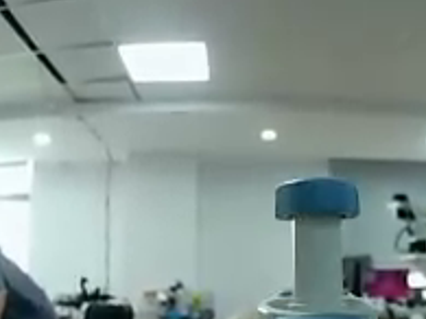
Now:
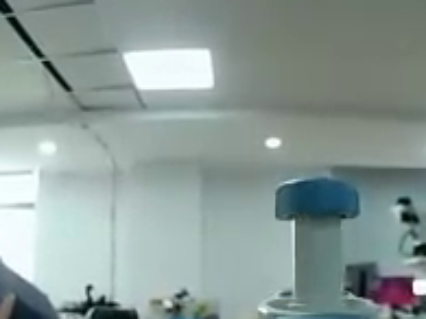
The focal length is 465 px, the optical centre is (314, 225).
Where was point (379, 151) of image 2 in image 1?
[375, 144]
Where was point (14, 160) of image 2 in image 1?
[8, 152]
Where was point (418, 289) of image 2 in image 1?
[412, 282]
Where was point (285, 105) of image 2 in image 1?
[282, 100]
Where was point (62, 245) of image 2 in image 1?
[56, 237]
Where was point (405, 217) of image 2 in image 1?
[401, 214]
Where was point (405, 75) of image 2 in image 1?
[402, 69]
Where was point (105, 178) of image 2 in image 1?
[100, 169]
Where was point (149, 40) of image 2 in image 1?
[145, 33]
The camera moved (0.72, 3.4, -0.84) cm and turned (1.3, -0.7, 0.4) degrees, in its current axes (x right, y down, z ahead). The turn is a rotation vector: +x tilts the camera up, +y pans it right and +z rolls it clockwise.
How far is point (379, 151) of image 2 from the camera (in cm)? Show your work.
In image 1: (375, 144)
Lens distortion: small
With the camera's turn undone = (375, 144) rotated by (-1.3, 0.7, -0.4) degrees = (380, 154)
Disparity in y = 154 − 151 = 3 px, too small to triangulate
Depth by eye ≈ 512.9 cm
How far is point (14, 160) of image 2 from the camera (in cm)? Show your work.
In image 1: (8, 152)
Lens distortion: too large to triangulate
Depth by eye ≈ 436.4 cm
